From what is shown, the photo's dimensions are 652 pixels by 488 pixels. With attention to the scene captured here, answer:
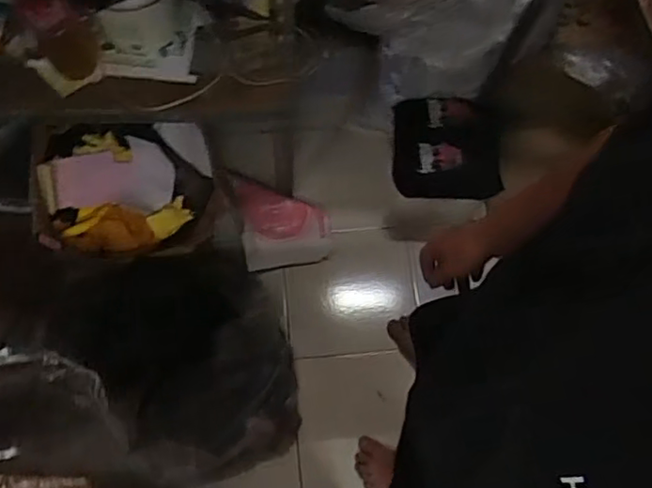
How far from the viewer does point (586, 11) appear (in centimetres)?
158.0

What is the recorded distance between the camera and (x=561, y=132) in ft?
5.39

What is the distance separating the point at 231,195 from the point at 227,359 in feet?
1.25

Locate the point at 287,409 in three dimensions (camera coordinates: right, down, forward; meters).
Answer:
(-0.084, 0.356, 1.329)

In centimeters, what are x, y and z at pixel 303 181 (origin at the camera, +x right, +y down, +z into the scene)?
(-5.5, -15.5, 153.8)

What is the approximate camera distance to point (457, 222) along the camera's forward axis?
153.3 centimetres

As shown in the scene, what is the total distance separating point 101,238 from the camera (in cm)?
130.7

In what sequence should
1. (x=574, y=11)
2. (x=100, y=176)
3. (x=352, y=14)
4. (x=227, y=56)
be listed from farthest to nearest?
(x=574, y=11)
(x=100, y=176)
(x=352, y=14)
(x=227, y=56)

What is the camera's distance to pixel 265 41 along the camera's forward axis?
1.16 metres

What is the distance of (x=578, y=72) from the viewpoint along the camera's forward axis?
58.42 inches

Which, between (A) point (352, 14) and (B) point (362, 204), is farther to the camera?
(B) point (362, 204)

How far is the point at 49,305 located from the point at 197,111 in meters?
0.52

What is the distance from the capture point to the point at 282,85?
3.954ft

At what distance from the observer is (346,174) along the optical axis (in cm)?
154.9

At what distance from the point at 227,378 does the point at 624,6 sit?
1.34 meters

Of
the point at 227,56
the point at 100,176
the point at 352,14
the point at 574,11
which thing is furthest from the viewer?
the point at 574,11

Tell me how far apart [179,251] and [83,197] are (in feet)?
0.96

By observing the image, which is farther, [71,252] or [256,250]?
[256,250]

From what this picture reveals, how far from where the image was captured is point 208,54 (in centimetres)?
112.4

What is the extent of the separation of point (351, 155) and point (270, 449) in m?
0.73

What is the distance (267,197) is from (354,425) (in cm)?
55.3

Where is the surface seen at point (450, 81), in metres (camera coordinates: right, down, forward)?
(0.279, -0.365, 1.385)

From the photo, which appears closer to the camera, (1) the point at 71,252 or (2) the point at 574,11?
(1) the point at 71,252
